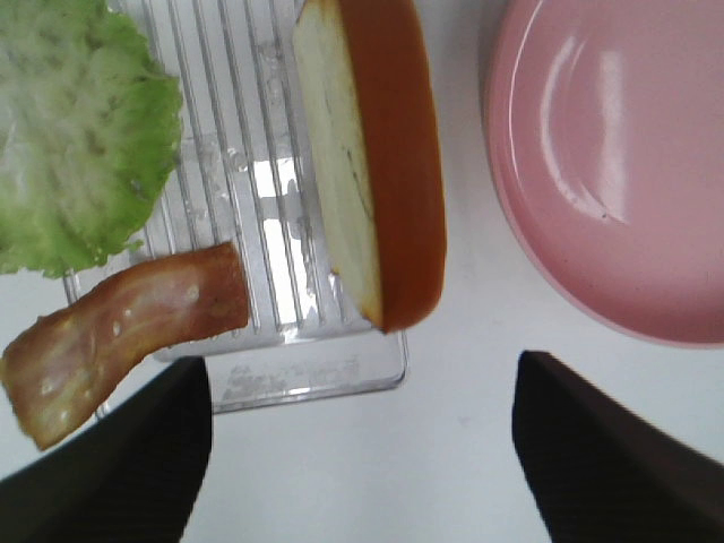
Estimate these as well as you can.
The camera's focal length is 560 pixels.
Robot, is the bread slice under 1.5 in from your finger tips?
A: Yes
B: No
-> B
